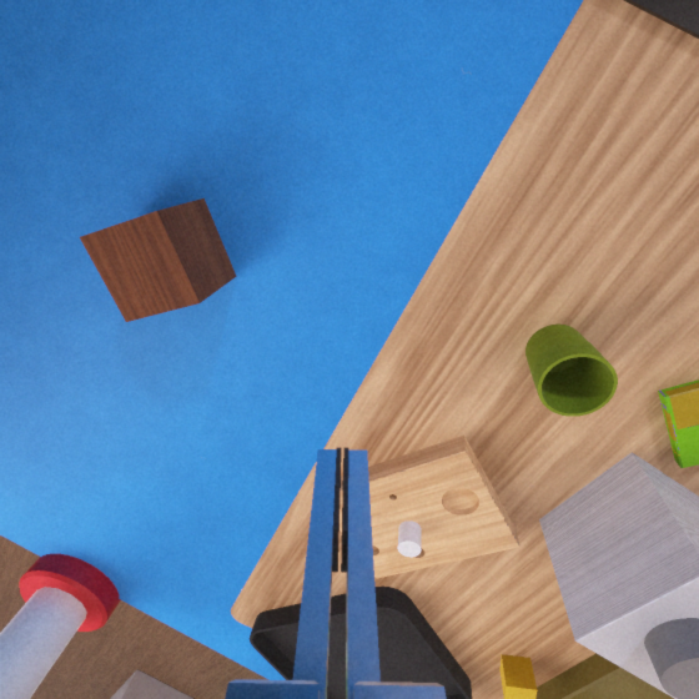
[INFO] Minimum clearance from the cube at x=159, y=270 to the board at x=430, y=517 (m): 0.15
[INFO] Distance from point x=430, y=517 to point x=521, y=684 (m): 0.19
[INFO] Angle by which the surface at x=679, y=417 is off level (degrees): 0
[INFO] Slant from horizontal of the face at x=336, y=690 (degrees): 0
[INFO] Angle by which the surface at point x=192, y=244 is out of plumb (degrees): 0
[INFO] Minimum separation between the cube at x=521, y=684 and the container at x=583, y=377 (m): 0.27
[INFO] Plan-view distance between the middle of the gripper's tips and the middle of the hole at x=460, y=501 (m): 0.12
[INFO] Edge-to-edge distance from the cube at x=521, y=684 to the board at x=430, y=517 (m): 0.14
